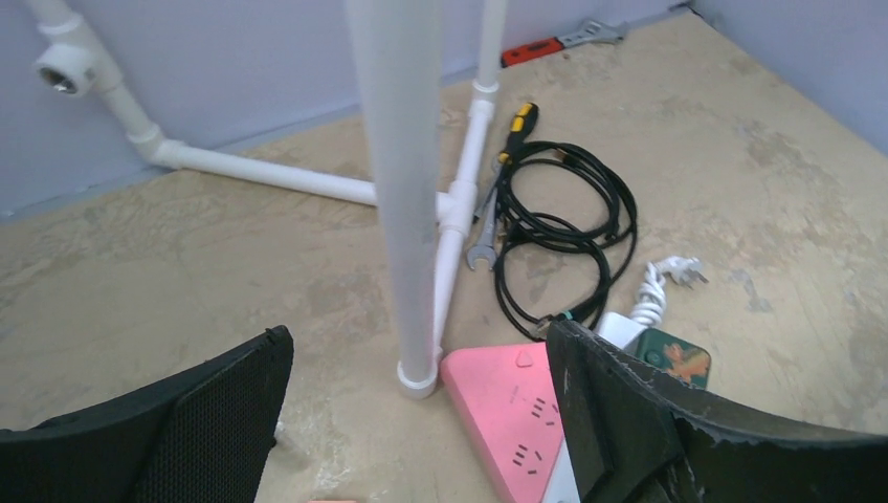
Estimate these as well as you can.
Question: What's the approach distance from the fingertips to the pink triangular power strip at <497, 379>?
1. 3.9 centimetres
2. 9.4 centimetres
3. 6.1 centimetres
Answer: 2.

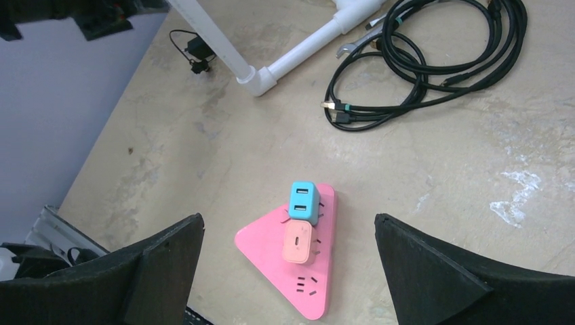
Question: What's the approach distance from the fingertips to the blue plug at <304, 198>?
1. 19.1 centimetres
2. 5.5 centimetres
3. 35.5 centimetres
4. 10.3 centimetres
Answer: 4.

